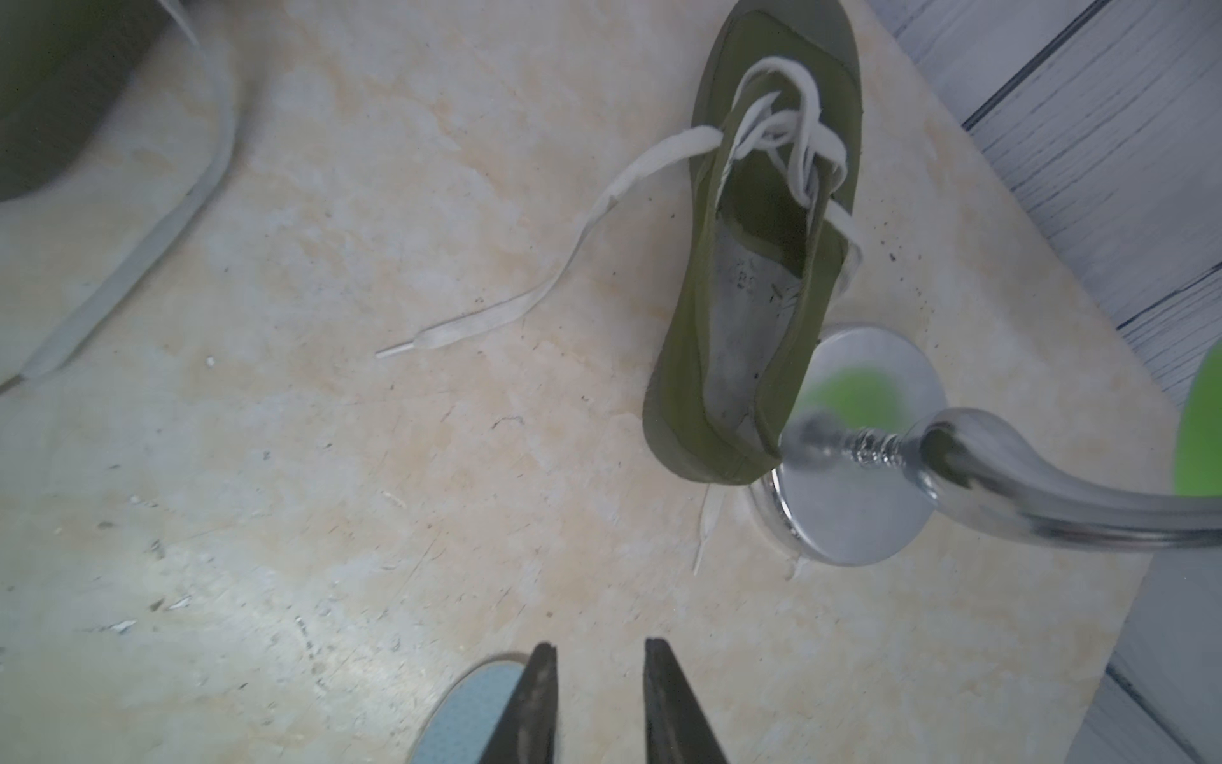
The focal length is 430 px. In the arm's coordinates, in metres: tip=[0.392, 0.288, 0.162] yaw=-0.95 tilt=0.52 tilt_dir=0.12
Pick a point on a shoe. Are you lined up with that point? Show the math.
Shoe: pixel (770, 147)
Where the gripper would land: (535, 497)
Gap right in the image: about 0.092 m
Gap up in the image: about 0.153 m
Image right, in the arm's axes = (cos(yaw), sin(yaw)) = (cos(-0.95), sin(-0.95)) = (0.582, -0.813)
Image up, in the arm's axes = (-sin(yaw), cos(yaw)) = (0.813, 0.582)
Move = gap right * image right + gap up * image up = 0.092 * (0.582, -0.813) + 0.153 * (0.813, 0.582) = (0.178, 0.014) m
Goal = tip + move = (0.392, 0.288) + (0.178, 0.014) = (0.570, 0.302) m
Length of the move = sqrt(0.178^2 + 0.014^2) = 0.179 m
Lined up (within 0.02 m)? 0.179 >= 0.02, so no
